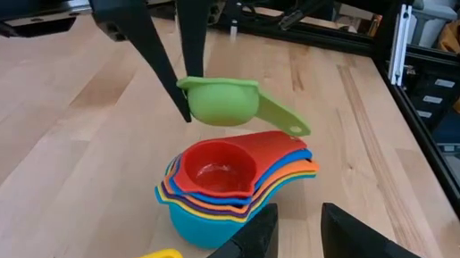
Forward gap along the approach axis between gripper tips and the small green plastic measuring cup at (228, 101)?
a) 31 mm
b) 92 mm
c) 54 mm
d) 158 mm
b
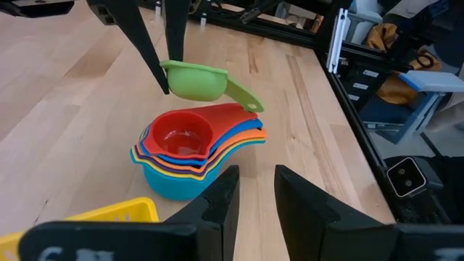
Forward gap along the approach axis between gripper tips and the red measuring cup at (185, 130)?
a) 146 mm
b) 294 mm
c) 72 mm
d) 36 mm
a
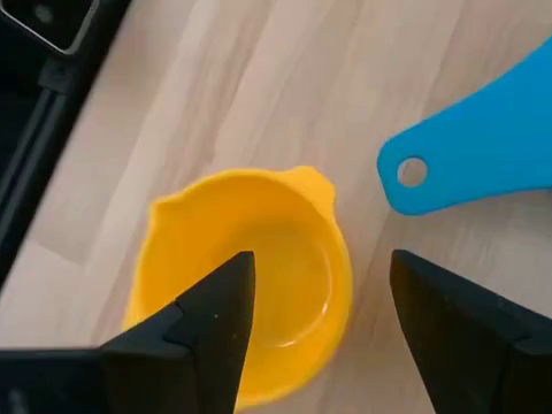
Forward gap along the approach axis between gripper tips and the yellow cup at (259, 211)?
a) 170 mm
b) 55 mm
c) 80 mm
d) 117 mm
b
